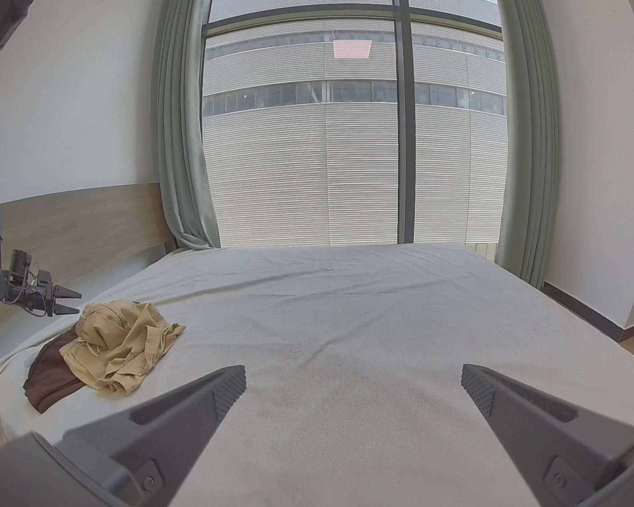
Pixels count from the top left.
The estimated depth of the spot at <169, 382> from the camera is 1.5 feet.
Measured point to point, the spot at <201, 214> and the spot at <169, 382> are 4.1 feet apart.
From the lens, the spot at <422, 123> is about 4.2 feet away.
From the lens, the spot at <201, 214> is about 4.9 feet away.
The distance from the camera to the spot at <317, 307> is 2.4 feet.
The picture puts the spot at <382, 375> at a depth of 1.4 feet.
From the lens, the spot at <226, 123> is about 4.8 feet away.
The spot at <382, 375> and the spot at <191, 179> sit about 5.1 feet from each other.
